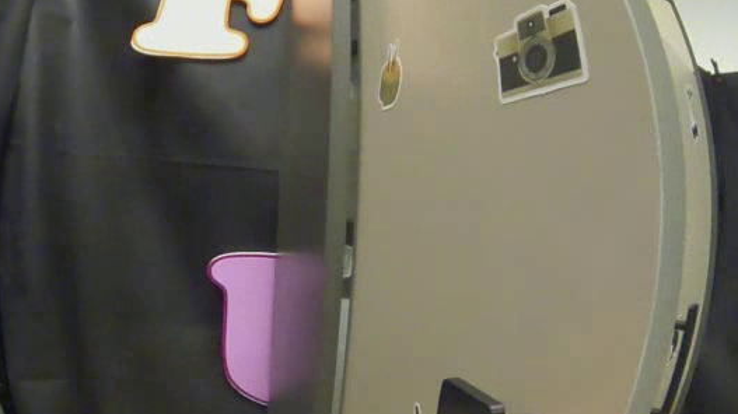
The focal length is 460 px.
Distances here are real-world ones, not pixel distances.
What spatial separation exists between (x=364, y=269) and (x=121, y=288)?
45.1 centimetres

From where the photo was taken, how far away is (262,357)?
2.063 ft

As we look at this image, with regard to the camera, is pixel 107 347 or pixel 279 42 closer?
pixel 107 347

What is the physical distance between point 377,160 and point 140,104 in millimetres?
452

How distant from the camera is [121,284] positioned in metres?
0.570

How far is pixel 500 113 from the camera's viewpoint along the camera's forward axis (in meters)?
0.181

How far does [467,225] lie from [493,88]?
70 millimetres

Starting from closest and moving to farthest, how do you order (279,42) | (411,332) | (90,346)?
(411,332) < (90,346) < (279,42)

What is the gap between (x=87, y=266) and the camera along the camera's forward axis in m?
0.548

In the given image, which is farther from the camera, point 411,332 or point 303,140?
point 303,140

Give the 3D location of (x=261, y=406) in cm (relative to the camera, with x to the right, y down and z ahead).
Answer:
(-16.5, 36.6, 64.1)

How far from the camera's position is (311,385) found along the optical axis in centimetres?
31.8

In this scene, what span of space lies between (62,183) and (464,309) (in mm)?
585

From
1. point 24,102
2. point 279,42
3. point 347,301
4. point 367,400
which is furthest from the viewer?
point 279,42

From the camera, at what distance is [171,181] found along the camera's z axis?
600mm

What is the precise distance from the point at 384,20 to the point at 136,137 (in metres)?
0.446

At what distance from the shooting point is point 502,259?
0.175 meters

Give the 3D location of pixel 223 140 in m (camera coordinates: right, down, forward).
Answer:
(-0.206, -0.114, 0.619)

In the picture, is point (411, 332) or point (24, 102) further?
point (24, 102)

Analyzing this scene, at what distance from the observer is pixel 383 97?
30.1 cm

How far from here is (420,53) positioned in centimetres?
25.0

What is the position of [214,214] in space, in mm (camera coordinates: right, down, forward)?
(-222, 10, 622)

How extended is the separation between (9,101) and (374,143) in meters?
0.519
